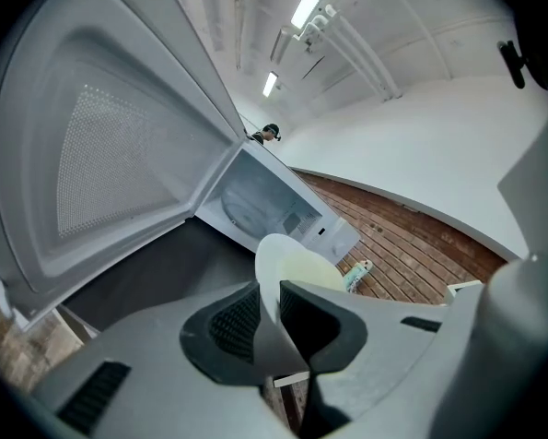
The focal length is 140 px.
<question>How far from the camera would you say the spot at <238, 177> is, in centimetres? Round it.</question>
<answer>Maybe 55 cm.</answer>
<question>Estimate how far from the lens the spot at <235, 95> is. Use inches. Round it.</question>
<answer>Close to 132 in.</answer>
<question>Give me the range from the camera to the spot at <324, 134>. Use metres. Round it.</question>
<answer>Depth: 2.12 m.</answer>
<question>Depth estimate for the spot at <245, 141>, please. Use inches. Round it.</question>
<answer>Estimated at 11 in.</answer>
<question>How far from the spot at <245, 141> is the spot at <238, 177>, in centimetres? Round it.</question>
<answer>I get 29 cm.</answer>
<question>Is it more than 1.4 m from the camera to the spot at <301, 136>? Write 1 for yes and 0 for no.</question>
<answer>1</answer>
